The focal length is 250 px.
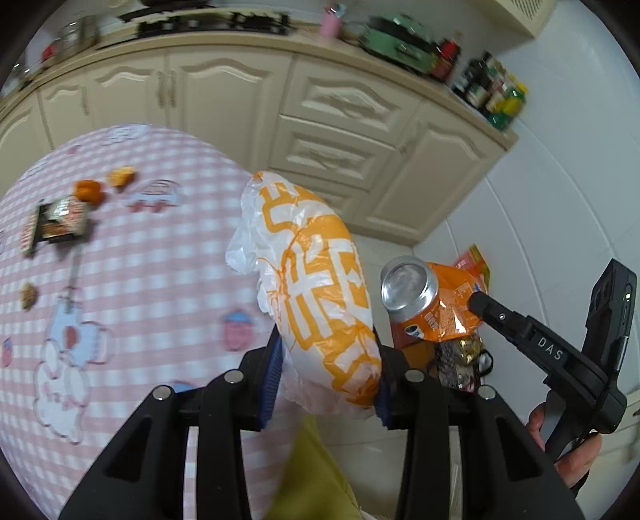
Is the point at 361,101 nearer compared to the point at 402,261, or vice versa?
the point at 402,261

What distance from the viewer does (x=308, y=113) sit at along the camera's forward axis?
0.660m

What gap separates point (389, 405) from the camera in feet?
0.221

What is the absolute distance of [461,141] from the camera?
69.4cm

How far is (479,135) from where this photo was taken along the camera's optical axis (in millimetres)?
654

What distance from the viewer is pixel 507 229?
0.694 m

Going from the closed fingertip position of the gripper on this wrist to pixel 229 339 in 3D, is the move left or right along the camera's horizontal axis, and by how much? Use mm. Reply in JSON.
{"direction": "left", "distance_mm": 66}

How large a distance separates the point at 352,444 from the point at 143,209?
3.116 ft

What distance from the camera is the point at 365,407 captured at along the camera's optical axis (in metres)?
0.087

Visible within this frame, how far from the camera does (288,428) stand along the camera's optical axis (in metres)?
0.144

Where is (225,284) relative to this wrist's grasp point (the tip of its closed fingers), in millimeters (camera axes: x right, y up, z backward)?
(-76, 22, -52)

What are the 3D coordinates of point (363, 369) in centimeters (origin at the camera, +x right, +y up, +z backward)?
(1.5, -3.6, -8.1)

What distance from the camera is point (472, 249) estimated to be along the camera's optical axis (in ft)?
2.623

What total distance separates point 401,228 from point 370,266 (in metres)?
0.246

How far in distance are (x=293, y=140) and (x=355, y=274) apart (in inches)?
31.02

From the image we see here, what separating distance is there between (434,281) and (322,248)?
0.416 feet

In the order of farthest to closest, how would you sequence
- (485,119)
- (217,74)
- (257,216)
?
1. (485,119)
2. (217,74)
3. (257,216)

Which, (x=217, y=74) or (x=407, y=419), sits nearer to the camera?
(x=407, y=419)

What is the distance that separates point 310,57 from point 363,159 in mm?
414

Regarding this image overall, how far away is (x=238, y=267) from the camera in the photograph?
0.136 m

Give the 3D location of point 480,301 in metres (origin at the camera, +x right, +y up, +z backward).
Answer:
(0.136, -0.029, -0.179)

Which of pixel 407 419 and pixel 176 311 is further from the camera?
pixel 176 311

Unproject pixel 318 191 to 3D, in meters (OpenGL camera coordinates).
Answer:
(-0.017, 0.306, -0.964)

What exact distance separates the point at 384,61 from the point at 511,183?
2.031 ft

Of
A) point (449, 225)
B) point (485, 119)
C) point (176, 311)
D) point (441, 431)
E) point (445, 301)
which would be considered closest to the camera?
point (441, 431)

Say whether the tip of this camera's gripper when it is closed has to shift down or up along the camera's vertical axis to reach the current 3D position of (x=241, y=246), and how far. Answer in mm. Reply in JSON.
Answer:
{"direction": "up", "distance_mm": 47}

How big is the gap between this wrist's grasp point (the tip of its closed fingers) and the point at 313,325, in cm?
4.3
